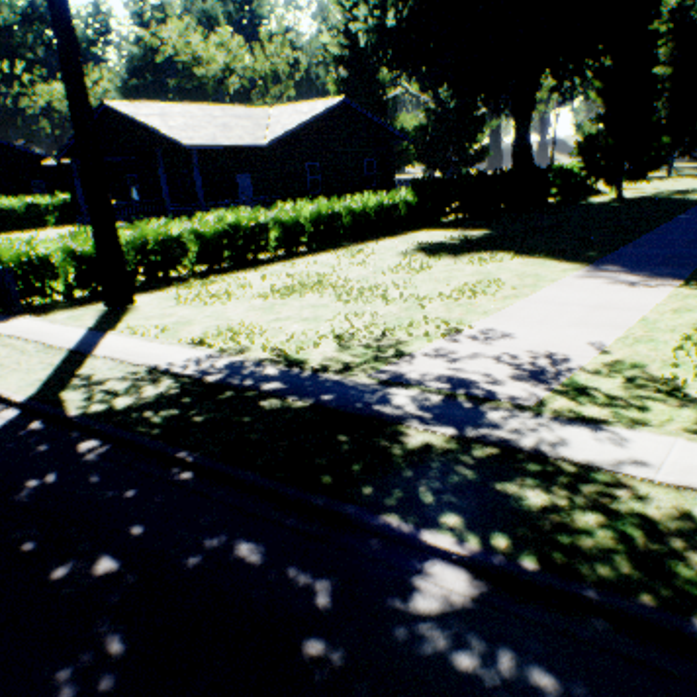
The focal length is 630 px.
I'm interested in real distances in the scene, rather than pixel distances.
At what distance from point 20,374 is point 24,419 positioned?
2302mm

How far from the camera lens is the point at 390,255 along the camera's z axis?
2393 centimetres

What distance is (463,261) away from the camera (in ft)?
70.1

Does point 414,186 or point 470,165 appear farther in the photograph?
point 470,165

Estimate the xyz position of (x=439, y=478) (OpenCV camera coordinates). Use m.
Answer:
(1.01, 1.43, 6.67)

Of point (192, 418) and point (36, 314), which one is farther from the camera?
point (36, 314)

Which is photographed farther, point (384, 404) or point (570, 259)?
point (570, 259)

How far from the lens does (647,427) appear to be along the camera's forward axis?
7409 millimetres

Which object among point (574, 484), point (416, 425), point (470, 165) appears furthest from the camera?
point (470, 165)

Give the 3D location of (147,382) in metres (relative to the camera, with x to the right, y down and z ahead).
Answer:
(-3.34, 0.61, 10.83)

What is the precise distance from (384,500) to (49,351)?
381 inches

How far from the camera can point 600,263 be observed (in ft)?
62.6

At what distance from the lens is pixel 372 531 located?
5.97 meters

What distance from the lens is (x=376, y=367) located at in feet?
35.9

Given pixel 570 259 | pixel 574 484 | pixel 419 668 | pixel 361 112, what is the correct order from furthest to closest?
pixel 361 112 > pixel 570 259 > pixel 574 484 > pixel 419 668

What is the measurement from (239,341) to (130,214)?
104 feet

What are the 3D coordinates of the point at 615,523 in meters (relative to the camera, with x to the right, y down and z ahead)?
(2.48, 1.62, 5.53)

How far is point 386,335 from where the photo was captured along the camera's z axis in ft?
42.1

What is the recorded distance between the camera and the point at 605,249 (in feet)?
70.9

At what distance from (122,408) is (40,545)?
3.53 metres

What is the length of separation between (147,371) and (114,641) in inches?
278

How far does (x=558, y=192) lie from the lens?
4239 cm

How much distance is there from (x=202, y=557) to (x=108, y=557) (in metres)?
0.92
